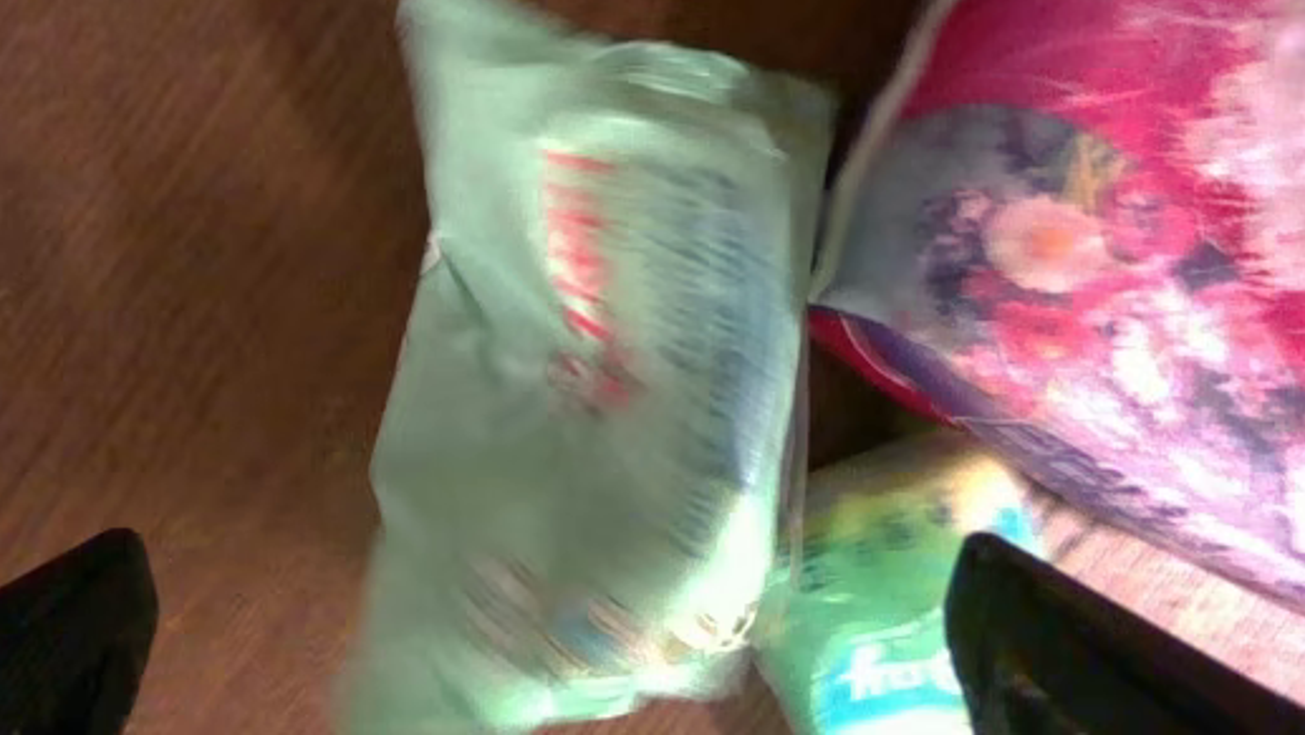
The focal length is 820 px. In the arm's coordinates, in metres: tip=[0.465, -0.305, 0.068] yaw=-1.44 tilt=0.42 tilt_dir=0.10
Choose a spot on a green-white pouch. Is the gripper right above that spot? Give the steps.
Green-white pouch: pixel (579, 455)
Going straight down, the gripper lands at: (538, 472)
Error right in the image ~ 0.007 m
Error up in the image ~ 0.003 m
Image right, in the arm's axes = (cos(yaw), sin(yaw)) = (cos(-1.44), sin(-1.44)) = (0.130, -0.991)
Image up, in the arm's axes = (-sin(yaw), cos(yaw)) = (0.991, 0.130)
Move = error right * image right + error up * image up = 0.007 * (0.130, -0.991) + 0.003 * (0.991, 0.130) = (0.004, -0.007) m
Goal = tip + move = (0.465, -0.305) + (0.004, -0.007) = (0.469, -0.312) m
Length of the move = sqrt(0.004**2 + (-0.007)**2) = 0.008 m
Lined up (within 0.02 m)? 0.008 < 0.02, so yes
